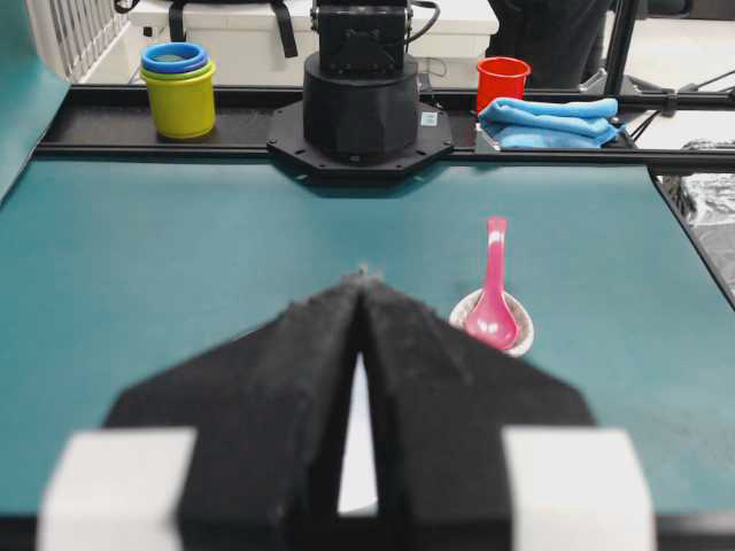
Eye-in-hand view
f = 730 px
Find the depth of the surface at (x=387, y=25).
18.9in

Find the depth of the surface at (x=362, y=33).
18.9in

